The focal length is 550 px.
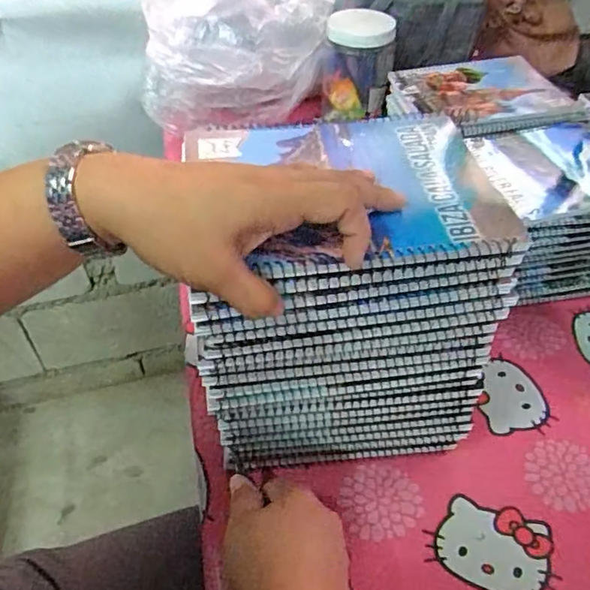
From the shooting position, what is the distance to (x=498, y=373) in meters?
0.531

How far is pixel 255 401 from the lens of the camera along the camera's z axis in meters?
0.384

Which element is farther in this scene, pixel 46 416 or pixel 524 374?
pixel 46 416

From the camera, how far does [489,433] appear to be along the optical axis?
0.484 meters

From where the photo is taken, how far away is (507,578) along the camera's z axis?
40.2 cm

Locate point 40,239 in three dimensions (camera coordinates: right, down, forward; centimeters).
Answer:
(-13.2, -2.9, 28.3)

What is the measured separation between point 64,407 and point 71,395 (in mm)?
33

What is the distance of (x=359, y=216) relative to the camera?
11.31 inches

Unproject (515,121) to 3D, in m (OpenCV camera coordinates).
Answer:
(0.259, -0.204, 0.642)

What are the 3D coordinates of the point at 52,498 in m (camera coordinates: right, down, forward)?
(-0.524, 0.441, 1.182)

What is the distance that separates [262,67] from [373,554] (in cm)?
56.4

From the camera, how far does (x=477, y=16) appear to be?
793mm

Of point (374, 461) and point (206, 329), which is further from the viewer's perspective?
point (374, 461)

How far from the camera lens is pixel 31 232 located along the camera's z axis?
28.1cm

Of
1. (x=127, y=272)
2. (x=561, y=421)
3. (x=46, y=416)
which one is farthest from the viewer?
(x=46, y=416)

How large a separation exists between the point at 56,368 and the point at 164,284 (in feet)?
1.083

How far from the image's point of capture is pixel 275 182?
277 millimetres

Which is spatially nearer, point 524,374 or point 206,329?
point 206,329

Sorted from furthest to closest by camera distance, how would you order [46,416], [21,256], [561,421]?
[46,416]
[561,421]
[21,256]

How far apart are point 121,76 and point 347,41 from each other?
1.282ft

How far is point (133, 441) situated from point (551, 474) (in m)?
1.007

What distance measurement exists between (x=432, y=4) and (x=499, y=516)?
69.4 cm

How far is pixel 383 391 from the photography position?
1.304ft
